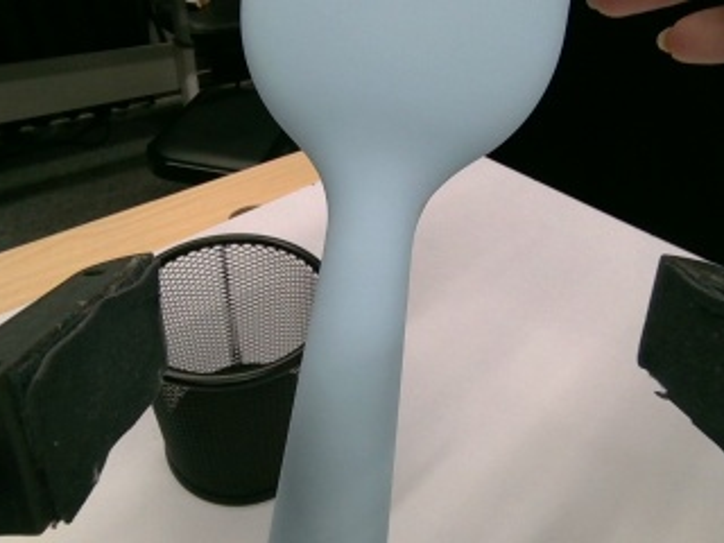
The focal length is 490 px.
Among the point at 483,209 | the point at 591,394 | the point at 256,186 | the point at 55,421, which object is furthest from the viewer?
the point at 256,186

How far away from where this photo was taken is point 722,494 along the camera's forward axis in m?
0.259

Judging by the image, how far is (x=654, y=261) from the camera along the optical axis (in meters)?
0.420

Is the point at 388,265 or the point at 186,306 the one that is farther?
the point at 186,306

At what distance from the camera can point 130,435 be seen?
0.261 metres

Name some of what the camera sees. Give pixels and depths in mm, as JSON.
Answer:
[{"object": "pale blue plastic hairbrush", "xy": [367, 261], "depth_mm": 108}]

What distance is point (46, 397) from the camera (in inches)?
2.40

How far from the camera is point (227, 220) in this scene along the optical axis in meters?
0.410

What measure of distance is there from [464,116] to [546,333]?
0.897 feet

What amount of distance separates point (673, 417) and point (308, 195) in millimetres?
327

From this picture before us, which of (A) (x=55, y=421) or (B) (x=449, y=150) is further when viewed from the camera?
(B) (x=449, y=150)

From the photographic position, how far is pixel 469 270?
15.31 inches

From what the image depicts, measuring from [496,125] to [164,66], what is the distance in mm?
1717

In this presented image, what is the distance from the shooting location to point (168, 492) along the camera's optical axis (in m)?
0.239

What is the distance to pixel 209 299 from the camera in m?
0.252

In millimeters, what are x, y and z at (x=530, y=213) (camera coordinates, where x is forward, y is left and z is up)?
(462, -160, 55)

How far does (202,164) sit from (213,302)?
75.5cm

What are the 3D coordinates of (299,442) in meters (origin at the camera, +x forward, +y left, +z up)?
(0.109, 0.014, -0.038)
